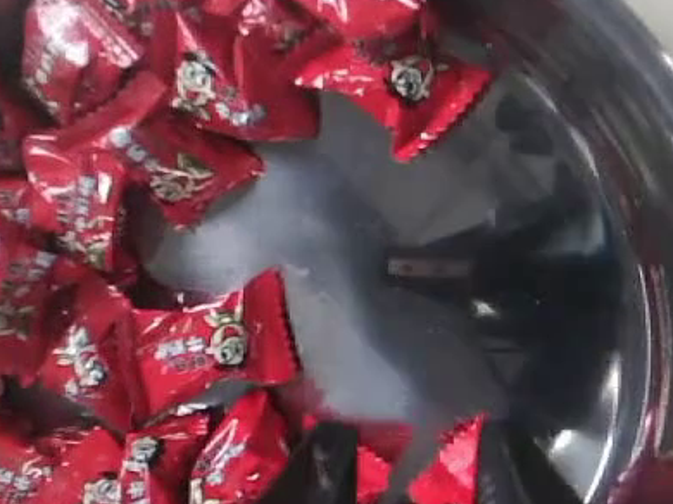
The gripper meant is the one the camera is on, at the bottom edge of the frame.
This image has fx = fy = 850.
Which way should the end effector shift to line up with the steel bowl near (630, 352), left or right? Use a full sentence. To line up with the steel bowl near (630, 352), the gripper must shift right.
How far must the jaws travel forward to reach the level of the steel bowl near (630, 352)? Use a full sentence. The forward offset of the steel bowl near (630, 352) from the gripper's fingertips along the gripper's axis is 8.2 cm.
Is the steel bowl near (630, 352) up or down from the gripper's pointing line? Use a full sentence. In the gripper's own frame, the vertical direction toward the steel bowl near (630, 352) is down.
